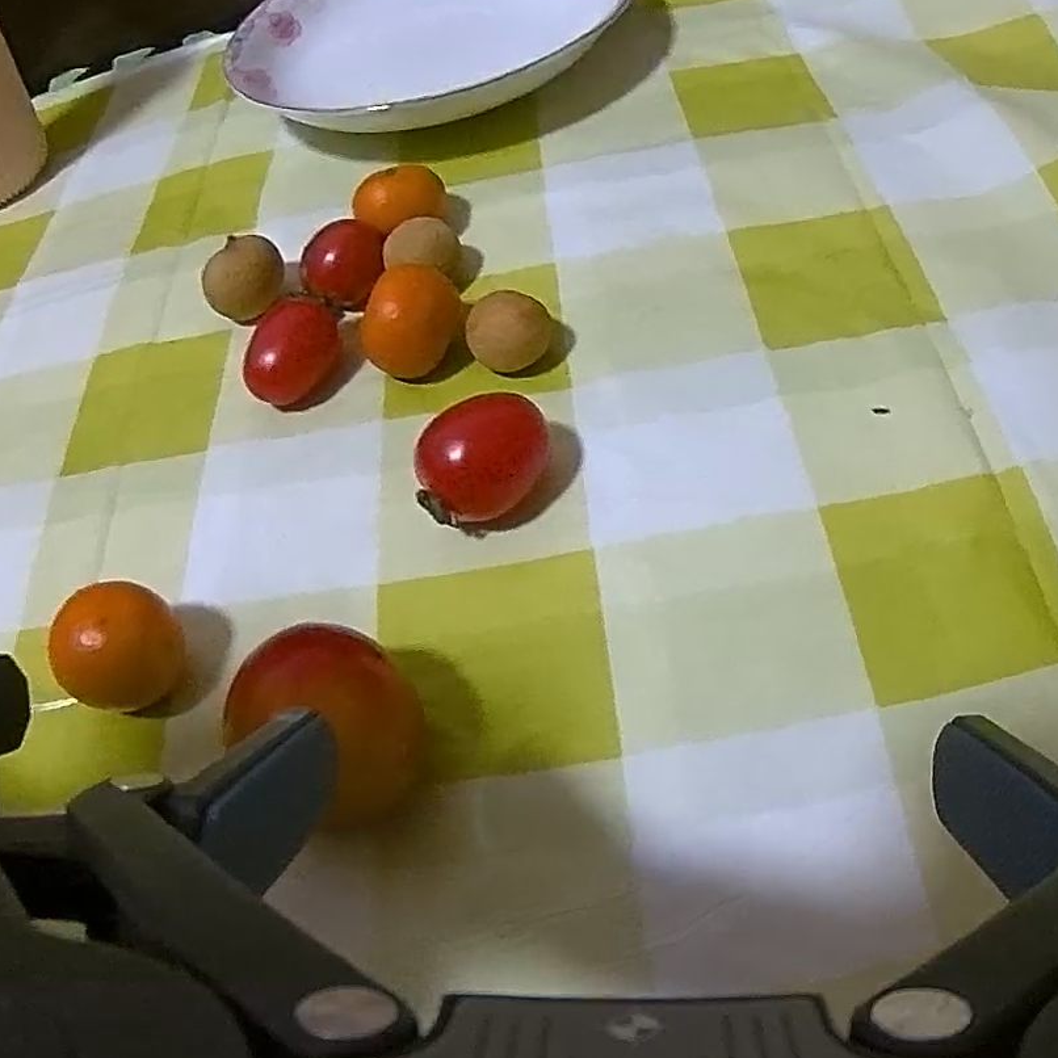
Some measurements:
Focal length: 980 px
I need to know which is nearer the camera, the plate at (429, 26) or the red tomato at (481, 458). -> red tomato
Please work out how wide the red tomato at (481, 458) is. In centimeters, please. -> 3.5
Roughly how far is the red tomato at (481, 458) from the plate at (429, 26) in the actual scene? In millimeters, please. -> 290
